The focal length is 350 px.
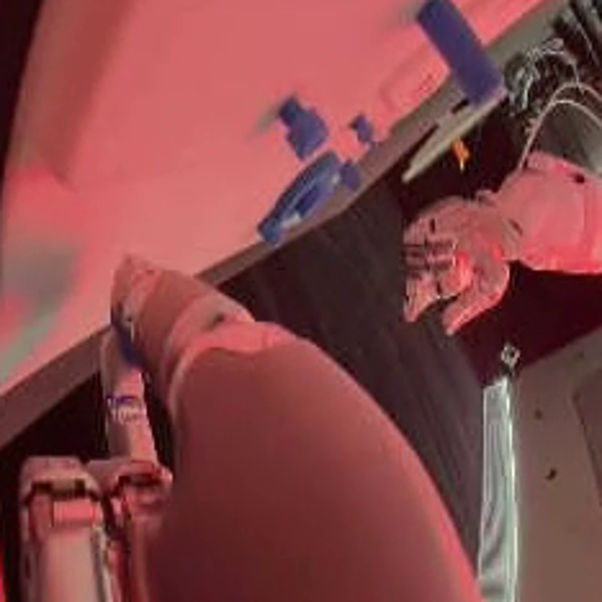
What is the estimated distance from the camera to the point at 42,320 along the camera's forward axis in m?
0.117

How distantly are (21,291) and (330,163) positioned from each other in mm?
230

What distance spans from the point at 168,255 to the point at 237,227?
0.075 metres

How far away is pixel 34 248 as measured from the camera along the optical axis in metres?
0.084

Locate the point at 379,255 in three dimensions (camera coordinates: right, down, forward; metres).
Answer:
(0.434, -0.207, 1.976)

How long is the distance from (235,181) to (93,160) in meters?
0.116

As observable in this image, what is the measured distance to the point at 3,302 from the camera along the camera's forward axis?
8.6 centimetres

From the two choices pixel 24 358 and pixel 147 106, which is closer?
pixel 147 106

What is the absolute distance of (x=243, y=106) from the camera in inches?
3.95

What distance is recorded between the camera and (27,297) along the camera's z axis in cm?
9.6

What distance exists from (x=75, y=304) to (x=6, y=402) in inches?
3.04

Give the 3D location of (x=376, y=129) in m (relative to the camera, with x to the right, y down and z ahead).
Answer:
(0.073, -0.127, 0.321)

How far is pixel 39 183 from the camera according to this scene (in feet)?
0.231

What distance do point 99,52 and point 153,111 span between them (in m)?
0.019

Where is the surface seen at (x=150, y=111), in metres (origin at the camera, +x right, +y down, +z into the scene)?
(-0.029, -0.034, 0.068)

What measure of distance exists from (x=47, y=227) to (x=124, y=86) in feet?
0.165

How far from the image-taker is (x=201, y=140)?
9.5 centimetres

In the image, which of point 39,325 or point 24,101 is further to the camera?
point 39,325

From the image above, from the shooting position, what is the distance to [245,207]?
224mm

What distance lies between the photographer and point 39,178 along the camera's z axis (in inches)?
2.72
